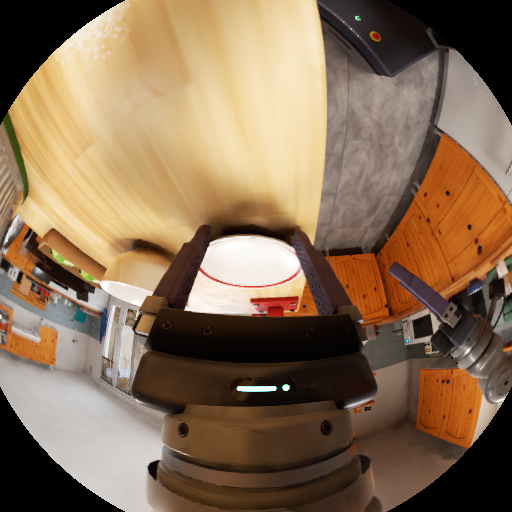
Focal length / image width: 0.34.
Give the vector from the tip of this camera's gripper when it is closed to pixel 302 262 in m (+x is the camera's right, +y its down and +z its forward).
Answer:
(0.041, 0.026, -0.028)

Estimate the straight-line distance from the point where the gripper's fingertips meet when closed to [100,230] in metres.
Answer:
0.215

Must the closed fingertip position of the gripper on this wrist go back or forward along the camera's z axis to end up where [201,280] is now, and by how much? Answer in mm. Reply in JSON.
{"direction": "forward", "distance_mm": 137}

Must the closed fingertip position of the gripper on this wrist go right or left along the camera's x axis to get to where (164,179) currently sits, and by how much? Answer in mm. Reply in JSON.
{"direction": "left", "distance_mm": 72}

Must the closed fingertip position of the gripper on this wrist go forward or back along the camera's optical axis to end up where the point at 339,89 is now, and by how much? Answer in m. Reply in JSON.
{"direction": "forward", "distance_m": 0.359}

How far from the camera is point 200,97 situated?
0.218 ft

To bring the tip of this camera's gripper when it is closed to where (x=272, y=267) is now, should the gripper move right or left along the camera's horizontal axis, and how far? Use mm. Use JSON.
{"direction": "right", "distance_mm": 26}

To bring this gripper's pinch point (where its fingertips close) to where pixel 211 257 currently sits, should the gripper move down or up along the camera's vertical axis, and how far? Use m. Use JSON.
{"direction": "down", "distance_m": 0.022}

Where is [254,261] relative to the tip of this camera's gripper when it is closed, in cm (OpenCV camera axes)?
(0.1, 2.8, 5.8)

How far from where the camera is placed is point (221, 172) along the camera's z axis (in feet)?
0.384

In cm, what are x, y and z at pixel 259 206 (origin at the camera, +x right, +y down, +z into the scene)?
(0.3, -4.3, 14.8)

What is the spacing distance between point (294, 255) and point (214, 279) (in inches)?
4.92

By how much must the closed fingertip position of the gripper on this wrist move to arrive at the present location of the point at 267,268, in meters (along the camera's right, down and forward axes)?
(0.019, 0.038, 0.075)

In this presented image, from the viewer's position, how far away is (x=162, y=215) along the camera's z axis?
156 mm

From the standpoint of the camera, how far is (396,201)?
1144 mm

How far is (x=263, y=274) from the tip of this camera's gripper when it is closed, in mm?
102

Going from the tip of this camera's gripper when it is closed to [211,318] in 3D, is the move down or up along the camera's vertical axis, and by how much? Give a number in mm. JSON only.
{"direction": "down", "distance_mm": 44}

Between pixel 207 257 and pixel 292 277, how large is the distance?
4.61 inches

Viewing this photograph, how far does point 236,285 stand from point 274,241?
0.133 metres

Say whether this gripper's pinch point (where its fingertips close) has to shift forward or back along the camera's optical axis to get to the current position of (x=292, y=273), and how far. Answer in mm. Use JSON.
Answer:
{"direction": "forward", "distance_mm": 63}
